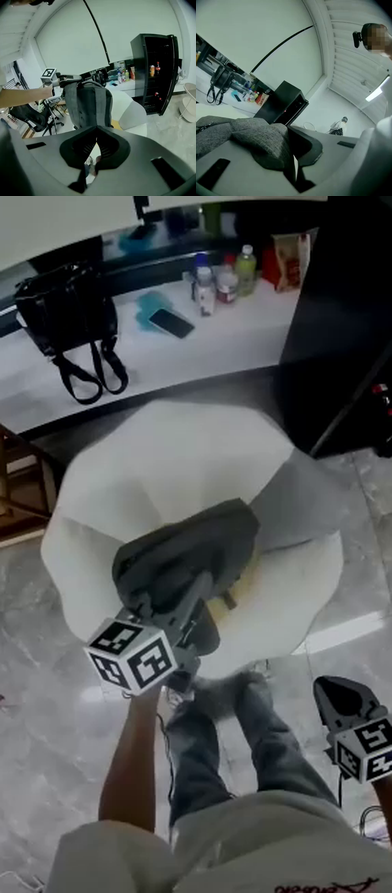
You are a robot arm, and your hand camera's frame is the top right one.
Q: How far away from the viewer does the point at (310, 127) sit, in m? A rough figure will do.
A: I'd estimate 2.40 m.
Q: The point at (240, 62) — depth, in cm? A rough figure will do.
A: The depth is 48 cm.
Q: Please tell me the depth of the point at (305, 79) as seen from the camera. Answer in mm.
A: 1597 mm or so.
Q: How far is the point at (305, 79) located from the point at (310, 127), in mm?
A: Roughly 2047 mm in a straight line.
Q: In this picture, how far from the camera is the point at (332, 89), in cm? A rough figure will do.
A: It's roughly 273 cm from the lens.
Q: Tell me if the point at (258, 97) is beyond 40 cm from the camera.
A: Yes
